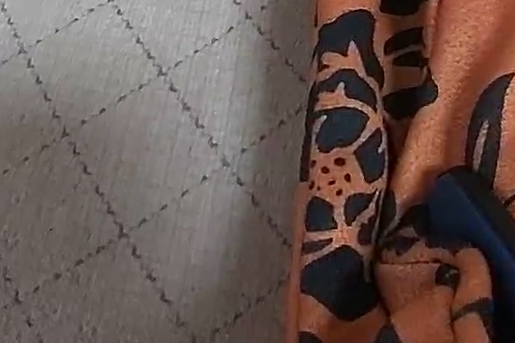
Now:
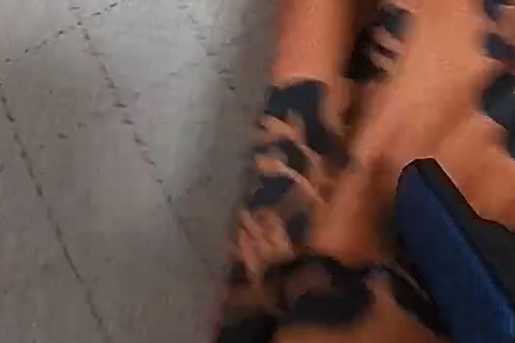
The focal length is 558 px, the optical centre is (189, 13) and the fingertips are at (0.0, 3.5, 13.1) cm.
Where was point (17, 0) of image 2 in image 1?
out of view
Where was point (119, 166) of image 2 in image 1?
[169, 133]
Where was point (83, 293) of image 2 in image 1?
[143, 276]
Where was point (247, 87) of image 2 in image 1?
[289, 45]
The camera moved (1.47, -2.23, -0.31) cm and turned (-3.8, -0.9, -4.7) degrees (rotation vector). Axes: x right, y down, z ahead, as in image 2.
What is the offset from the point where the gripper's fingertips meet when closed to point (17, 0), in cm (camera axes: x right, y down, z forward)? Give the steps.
Same point in image 1: out of view, so can't triangulate
Depth by eye ≈ 19.4 cm
Right of the camera ≈ -6.2 cm
Down from the camera ≈ -0.5 cm
Offset = (right, down, depth) − fingertips = (-6.2, -0.5, 19.4) − (0.0, 3.5, 13.1) = (-6.2, -4.0, 6.3) cm
Between the fingers? no
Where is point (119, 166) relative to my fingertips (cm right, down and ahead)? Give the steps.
Same point in image 1: (169, 133)
Lens distortion: small
Without the rotation = (169, 133) rotated by (3.8, 0.9, 4.7) degrees = (170, 93)
Parallax in y = 93 − 166 = -73 px
Pixels from centre = 93 − 13 = 80 px
Depth = (focal length × move down − pixels from centre × move ahead) / parallax = (558 × (-2.23) − 80 × (-0.31)) / (-73) = (-1244.34 − (-24.8)) / (-73) = -1219.54 / (-73) = 16.7 cm
Right of the camera ≈ -2.2 cm
Down from the camera ≈ 4.7 cm
Offset = (right, down, depth) − fingertips = (-2.2, 4.7, 16.7) − (0.0, 3.5, 13.1) = (-2.2, 1.2, 3.6) cm
Between the fingers? no
